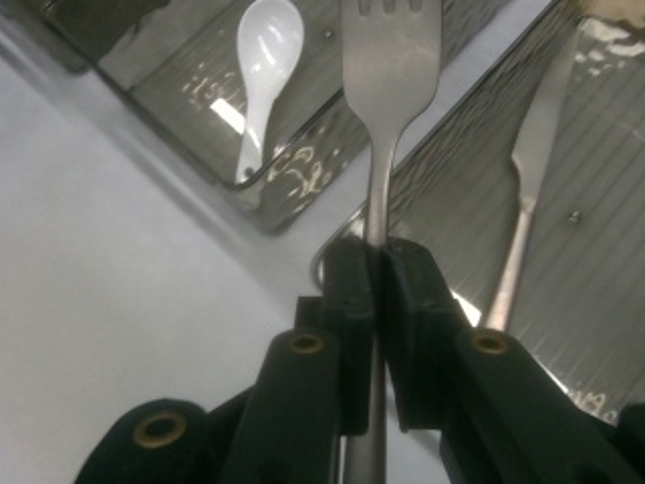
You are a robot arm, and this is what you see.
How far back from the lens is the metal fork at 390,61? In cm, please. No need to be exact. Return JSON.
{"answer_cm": 9}
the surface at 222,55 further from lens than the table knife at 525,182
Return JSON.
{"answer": true}
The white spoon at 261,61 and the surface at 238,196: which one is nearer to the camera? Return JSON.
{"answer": "surface at 238,196"}
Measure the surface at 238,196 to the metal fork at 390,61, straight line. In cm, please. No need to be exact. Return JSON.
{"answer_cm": 12}
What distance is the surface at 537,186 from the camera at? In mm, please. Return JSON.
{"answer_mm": 253}
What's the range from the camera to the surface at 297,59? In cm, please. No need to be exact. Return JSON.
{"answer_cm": 28}
